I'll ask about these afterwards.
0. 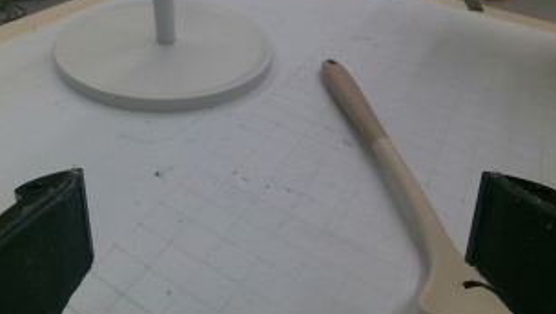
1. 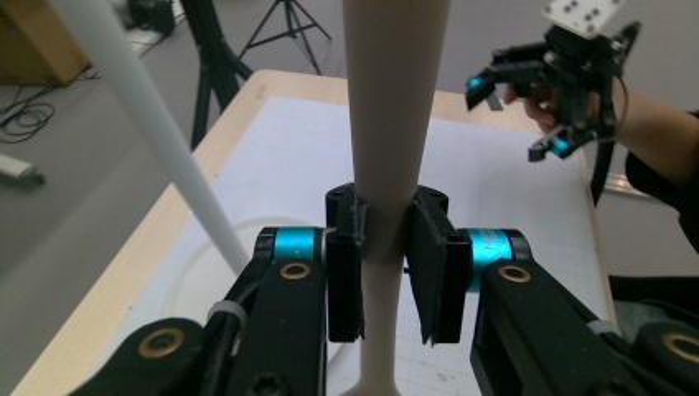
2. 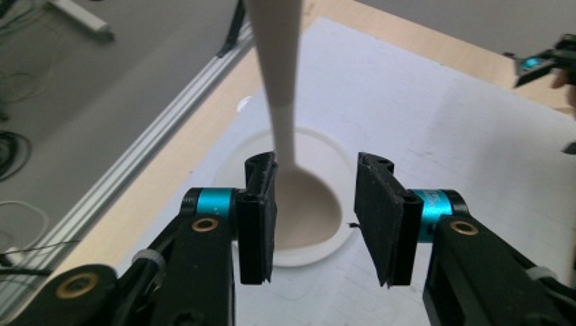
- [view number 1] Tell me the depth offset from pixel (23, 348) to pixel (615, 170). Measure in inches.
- 13.8 inches.
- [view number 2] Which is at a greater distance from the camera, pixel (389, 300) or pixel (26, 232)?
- Pixel (26, 232).
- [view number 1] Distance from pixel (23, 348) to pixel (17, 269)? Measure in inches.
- 11.3 inches.
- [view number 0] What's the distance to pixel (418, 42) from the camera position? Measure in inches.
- 18.6 inches.
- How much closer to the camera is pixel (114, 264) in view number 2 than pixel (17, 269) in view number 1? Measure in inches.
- 29.9 inches.
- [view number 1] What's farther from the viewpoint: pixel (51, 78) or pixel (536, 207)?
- Pixel (51, 78).
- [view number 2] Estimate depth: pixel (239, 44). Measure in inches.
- 55.9 inches.
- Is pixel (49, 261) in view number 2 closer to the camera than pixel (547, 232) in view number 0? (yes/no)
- No.
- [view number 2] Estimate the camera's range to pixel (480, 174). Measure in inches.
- 16.9 inches.
